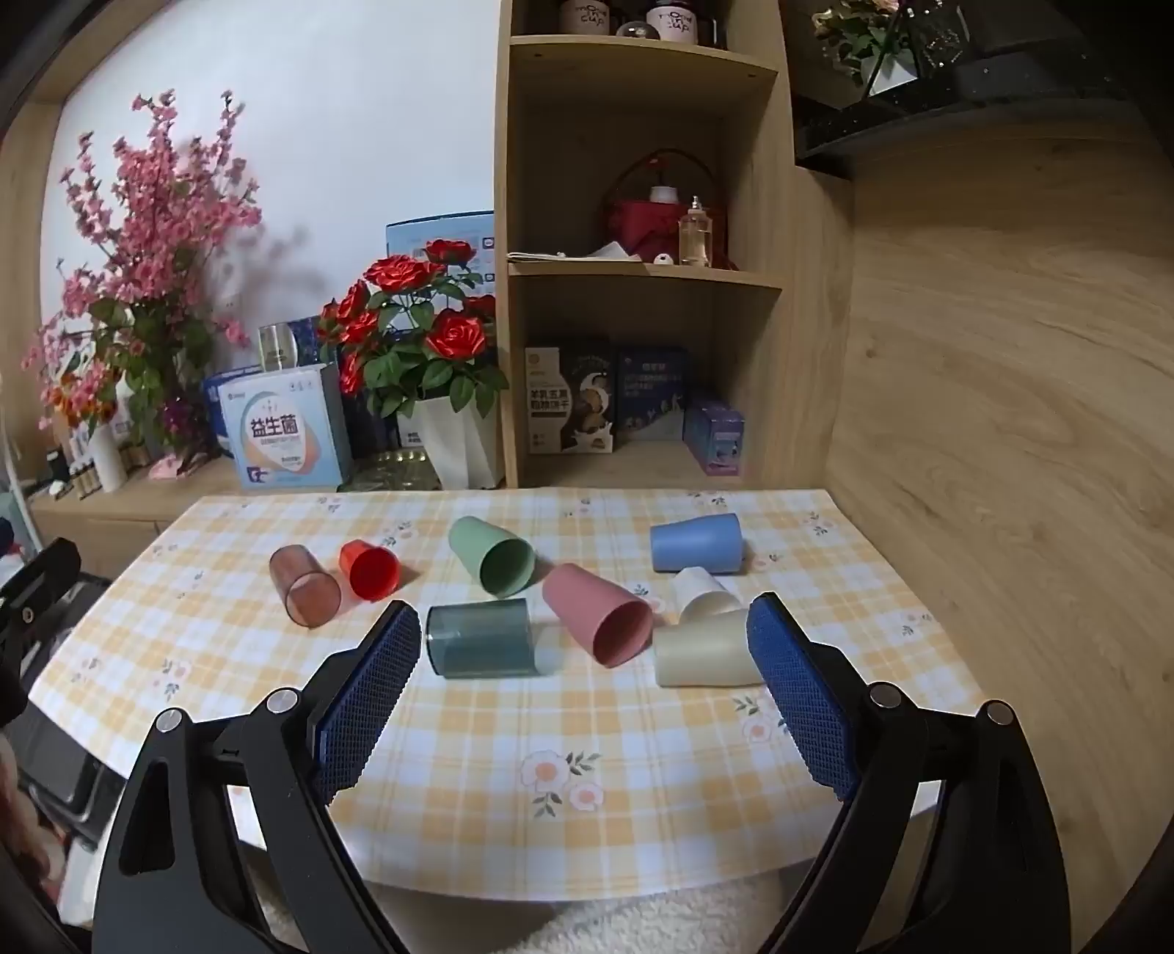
(1) Between the white cup located at (x=701, y=593) and the blue cup located at (x=695, y=541), which is nearer the lens?
Solution: white cup
(2) Estimate the pink cup located at (x=599, y=613)'s real width, not how big it looks in the image. I need it in mm. Leave out the unit.
Solution: 63
(3) Work out whether the cream cup located at (x=705, y=650) or the red cup located at (x=369, y=569) is the more distant one.
Solution: red cup
(4) i need the depth for the pink cup located at (x=599, y=613)
I need it in mm. Leave out the unit.
Solution: 383
